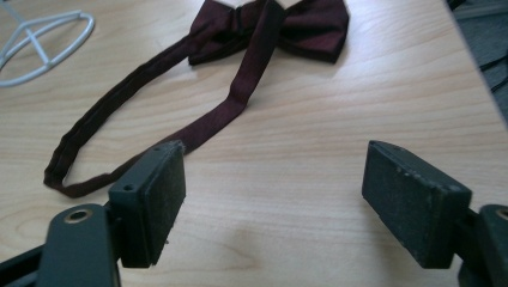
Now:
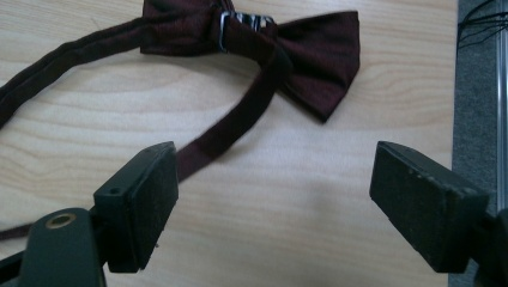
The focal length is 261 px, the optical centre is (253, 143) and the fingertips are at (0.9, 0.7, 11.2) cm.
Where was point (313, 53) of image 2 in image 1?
[308, 17]
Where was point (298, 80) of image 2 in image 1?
[304, 42]
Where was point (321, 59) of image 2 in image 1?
[315, 18]
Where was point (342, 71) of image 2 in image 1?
[334, 19]
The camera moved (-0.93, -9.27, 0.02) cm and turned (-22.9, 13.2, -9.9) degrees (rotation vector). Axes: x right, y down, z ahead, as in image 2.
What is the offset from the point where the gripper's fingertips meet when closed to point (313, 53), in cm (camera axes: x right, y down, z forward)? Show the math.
Match in image 1: (308, 17)
Lens distortion: small
Without the rotation = (308, 17) rotated by (22.9, -13.2, 9.9) degrees = (292, -132)
Shift in y = -132 − 53 = -185 px
Pixels from centre = -132 − 143 = -275 px
Depth = (focal length × move down − pixels from centre × move ahead) ÷ shift = (261 × (-9.27) − (-275) × 0.02) ÷ (-185) = (-2419.47 − (-5.5)) ÷ (-185) = -2413.97 ÷ (-185) = 13.0 cm
Right of the camera = (x − centre x) × depth ÷ focal length = (313 − 253) × 13.0 ÷ 261 = 3.0 cm
Down from the camera = (y − centre y) × depth ÷ focal length = (53 − 143) × 13.0 ÷ 261 = -4.5 cm
Offset = (right, down, depth) − fingertips = (3.0, -4.5, 13.0) − (0.9, 0.7, 11.2) = (2.1, -5.2, 1.8) cm
Between the fingers? no
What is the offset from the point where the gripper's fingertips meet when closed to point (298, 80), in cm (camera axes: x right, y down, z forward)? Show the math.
Match in image 1: (304, 42)
Lens distortion: small
Without the rotation = (304, 42) rotated by (22.9, -13.2, 9.9) degrees = (280, -94)
Shift in y = -94 − 80 = -174 px
Pixels from centre = -94 − 143 = -237 px
Depth = (focal length × move down − pixels from centre × move ahead) ÷ shift = (261 × (-9.27) − (-237) × 0.02) ÷ (-174) = (-2419.47 − (-4.74)) ÷ (-174) = -2414.73 ÷ (-174) = 13.9 cm
Right of the camera = (x − centre x) × depth ÷ focal length = (298 − 253) × 13.9 ÷ 261 = 2.4 cm
Down from the camera = (y − centre y) × depth ÷ focal length = (80 − 143) × 13.9 ÷ 261 = -3.4 cm
Offset = (right, down, depth) − fingertips = (2.4, -3.4, 13.9) − (0.9, 0.7, 11.2) = (1.5, -4.1, 2.7) cm
Between the fingers? no
